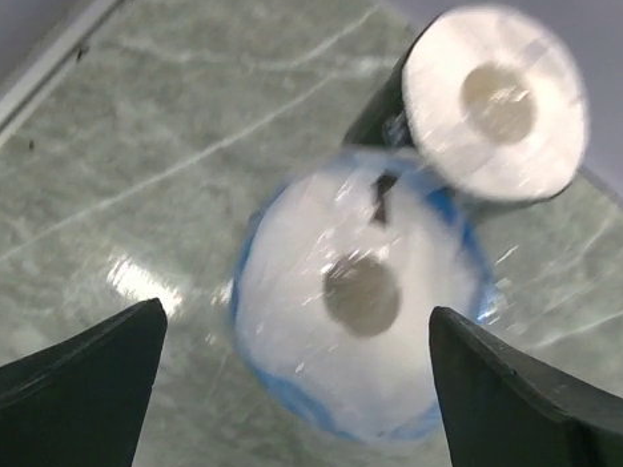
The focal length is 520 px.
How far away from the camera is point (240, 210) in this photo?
12.41 inches

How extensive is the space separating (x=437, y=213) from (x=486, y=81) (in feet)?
0.239

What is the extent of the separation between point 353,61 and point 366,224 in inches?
6.64

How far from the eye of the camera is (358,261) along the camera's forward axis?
218 millimetres

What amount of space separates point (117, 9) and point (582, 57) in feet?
0.923

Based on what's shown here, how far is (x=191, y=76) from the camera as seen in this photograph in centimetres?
32.2

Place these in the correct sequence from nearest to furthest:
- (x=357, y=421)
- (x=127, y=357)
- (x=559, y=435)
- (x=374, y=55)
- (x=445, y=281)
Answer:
(x=559, y=435)
(x=127, y=357)
(x=357, y=421)
(x=445, y=281)
(x=374, y=55)

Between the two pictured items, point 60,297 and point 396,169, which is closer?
point 396,169

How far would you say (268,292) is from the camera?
0.654 ft

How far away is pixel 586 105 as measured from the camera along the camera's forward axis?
336mm

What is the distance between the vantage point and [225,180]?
31.6cm

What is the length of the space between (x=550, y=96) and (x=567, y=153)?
0.097ft

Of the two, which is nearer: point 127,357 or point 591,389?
point 591,389

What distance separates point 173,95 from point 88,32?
0.064 metres

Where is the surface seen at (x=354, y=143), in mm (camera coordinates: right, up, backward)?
(25, 53, -309)

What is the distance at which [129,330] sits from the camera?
0.124 meters

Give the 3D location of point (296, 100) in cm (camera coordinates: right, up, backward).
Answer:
(-1.0, 8.4, -33.5)

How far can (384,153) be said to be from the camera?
8.91 inches

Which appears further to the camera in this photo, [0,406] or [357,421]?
[357,421]

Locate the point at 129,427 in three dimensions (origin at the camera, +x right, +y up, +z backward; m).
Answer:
(-0.044, -0.047, -0.124)

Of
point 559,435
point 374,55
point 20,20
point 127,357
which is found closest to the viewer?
point 559,435

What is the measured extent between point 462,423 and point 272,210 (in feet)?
0.394

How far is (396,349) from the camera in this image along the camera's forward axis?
0.211 m
